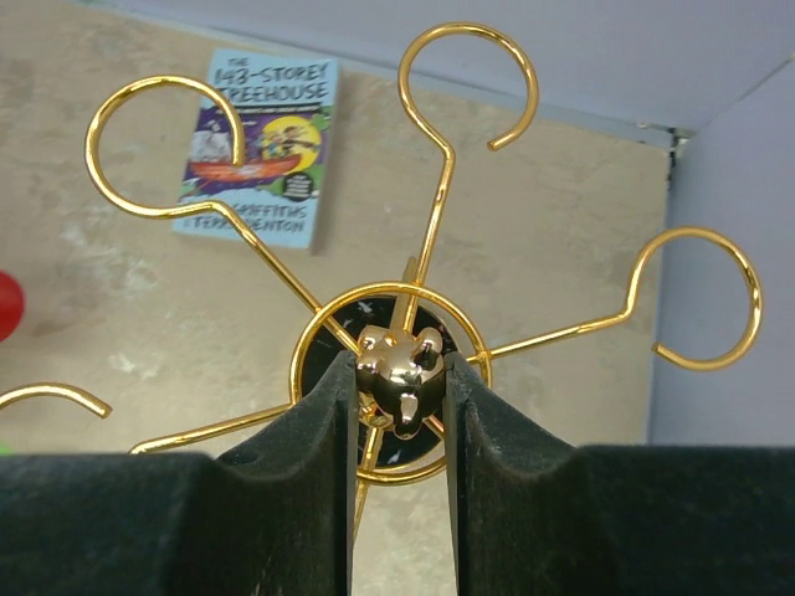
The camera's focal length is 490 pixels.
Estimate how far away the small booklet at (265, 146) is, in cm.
47.6
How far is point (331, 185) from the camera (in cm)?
48.9
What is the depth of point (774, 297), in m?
0.395
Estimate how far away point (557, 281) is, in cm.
49.1
